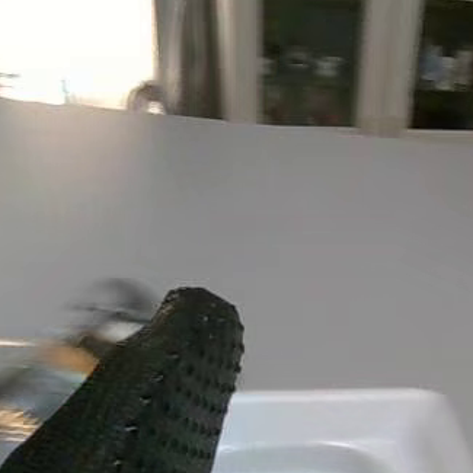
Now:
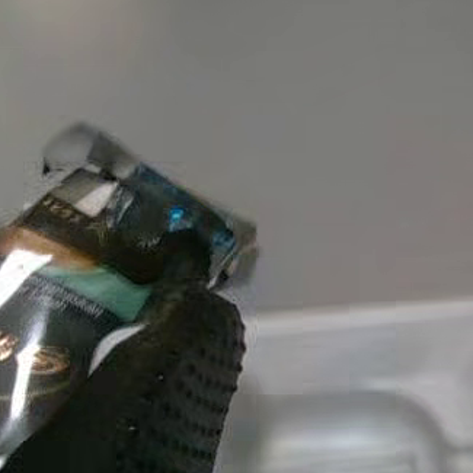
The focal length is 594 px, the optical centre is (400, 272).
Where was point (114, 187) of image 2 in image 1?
[140, 321]
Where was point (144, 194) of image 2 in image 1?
hidden
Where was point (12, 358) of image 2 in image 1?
hidden
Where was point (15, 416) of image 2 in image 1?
out of view
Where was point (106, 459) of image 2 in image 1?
on the gripper
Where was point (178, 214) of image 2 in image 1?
hidden
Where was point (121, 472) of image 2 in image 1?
on the gripper
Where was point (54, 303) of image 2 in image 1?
hidden
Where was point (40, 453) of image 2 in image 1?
on the gripper
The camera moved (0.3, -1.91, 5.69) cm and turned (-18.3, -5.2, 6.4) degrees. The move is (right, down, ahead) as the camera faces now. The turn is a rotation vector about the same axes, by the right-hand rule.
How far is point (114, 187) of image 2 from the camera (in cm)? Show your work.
Match in image 1: (140, 321)
Lens distortion: small
With the camera's turn undone = (140, 321) rotated by (18.3, 5.2, -6.4) degrees = (195, 156)
Shift in x = 195 - 114 = 81 px
Pixels from centre = 195 - 400 = -205 px
Depth = (focal length * move right - pixels from centre * move ahead) / shift = (594 * 0.3 - (-205) * 5.69) / 81 = (178.2 - (-1166.45)) / 81 = 1344.65 / 81 = 16.6 cm
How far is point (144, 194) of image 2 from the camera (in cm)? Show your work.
Match in image 1: hidden, so can't triangulate
Depth by eye: about 17.0 cm
